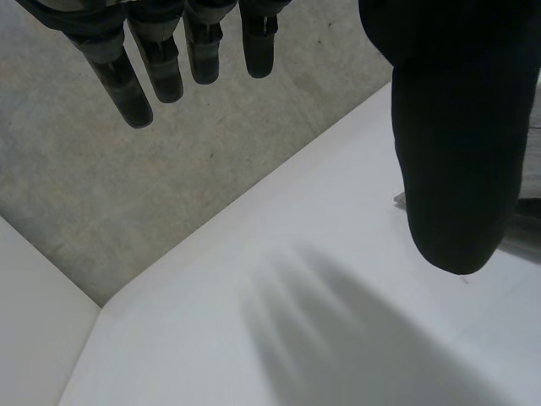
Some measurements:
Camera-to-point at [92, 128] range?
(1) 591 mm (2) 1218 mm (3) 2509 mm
(1) 591 mm
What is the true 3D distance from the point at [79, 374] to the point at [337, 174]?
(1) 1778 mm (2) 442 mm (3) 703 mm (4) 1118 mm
(2) 442 mm
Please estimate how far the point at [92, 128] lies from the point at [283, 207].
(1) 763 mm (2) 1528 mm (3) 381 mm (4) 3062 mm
(3) 381 mm
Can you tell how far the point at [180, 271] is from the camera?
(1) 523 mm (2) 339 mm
(1) 523 mm
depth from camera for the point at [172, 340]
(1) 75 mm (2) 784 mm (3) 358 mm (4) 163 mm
(3) 358 mm
